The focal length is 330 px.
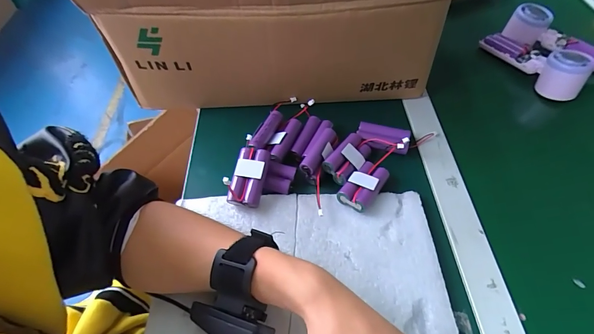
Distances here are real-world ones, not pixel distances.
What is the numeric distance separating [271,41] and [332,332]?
0.990 feet

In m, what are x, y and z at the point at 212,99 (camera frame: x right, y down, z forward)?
(-0.118, -0.094, 0.463)

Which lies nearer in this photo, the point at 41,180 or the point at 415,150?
the point at 41,180

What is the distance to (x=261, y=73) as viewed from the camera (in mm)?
421

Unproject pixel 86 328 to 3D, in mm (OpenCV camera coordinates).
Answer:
(-251, 192, 399)

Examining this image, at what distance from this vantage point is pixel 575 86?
1.566 feet

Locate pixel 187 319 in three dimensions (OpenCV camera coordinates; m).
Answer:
(-0.099, 0.139, 0.303)

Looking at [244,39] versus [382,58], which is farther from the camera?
[382,58]

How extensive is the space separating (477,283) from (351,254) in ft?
0.423

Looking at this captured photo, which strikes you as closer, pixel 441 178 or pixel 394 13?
pixel 394 13

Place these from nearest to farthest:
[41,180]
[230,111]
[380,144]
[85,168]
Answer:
[41,180], [85,168], [380,144], [230,111]

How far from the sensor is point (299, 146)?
418mm

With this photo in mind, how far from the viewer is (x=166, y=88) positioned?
0.443 m

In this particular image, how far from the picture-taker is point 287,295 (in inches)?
9.57

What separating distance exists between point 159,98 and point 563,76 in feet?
1.865

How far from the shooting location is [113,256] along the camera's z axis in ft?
0.953

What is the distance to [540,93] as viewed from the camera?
1.657 feet

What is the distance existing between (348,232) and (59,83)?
6.135ft

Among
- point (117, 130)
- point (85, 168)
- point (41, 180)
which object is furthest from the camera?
point (117, 130)

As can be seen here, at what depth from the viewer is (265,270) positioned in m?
0.253

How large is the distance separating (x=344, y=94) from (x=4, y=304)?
0.412m

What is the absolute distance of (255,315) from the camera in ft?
0.890
